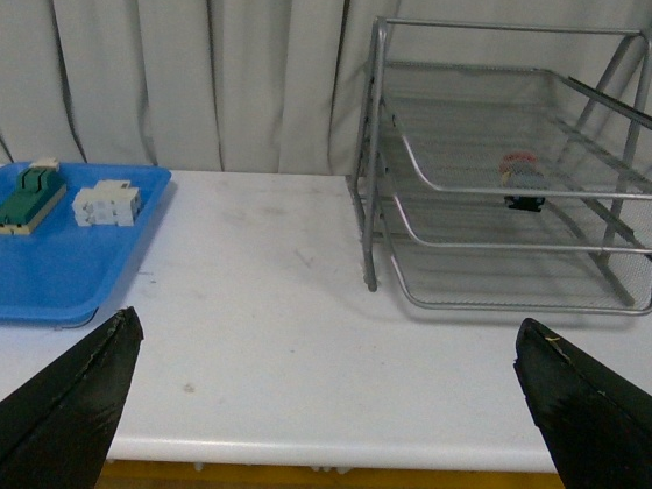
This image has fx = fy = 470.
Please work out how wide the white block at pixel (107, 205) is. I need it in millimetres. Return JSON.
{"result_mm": 85}
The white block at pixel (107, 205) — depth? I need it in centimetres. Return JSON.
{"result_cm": 59.5}
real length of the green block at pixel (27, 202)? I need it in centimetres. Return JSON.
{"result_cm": 12.3}
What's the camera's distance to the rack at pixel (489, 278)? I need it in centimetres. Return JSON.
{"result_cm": 52.9}
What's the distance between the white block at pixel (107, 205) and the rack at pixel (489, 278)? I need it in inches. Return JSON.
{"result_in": 18.6}
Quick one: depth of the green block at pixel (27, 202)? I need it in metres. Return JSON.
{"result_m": 0.597}
